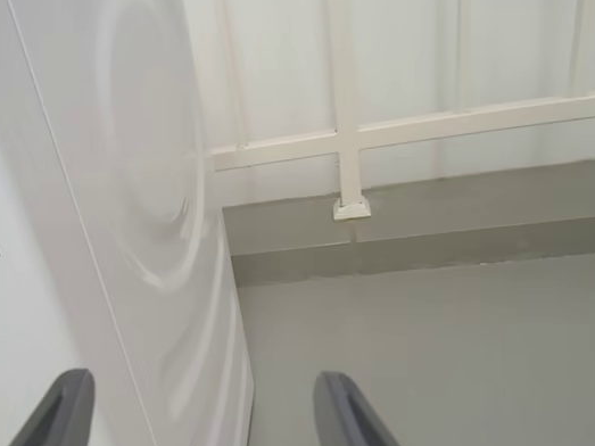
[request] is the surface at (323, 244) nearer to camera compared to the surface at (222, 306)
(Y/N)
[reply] N
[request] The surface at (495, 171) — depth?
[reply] Close to 1282mm.
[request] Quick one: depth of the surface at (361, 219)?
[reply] Maybe 1189mm.
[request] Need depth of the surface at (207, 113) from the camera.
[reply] About 1163mm.
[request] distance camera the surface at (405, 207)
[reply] 1212mm, roughly.
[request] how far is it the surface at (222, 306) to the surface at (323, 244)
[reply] It comes to 468mm.
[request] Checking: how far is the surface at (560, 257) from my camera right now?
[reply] The surface at (560, 257) sits about 1077mm away.
